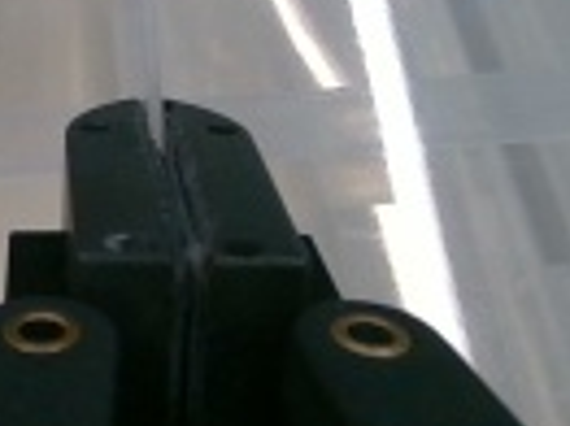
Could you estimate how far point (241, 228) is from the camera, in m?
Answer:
0.085m.
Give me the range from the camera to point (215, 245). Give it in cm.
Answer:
8.1cm.
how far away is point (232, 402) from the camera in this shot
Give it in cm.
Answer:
8.3cm.
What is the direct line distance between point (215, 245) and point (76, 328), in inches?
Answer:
0.6in.
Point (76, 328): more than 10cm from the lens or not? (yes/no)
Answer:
No.
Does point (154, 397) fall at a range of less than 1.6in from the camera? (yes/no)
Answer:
No.
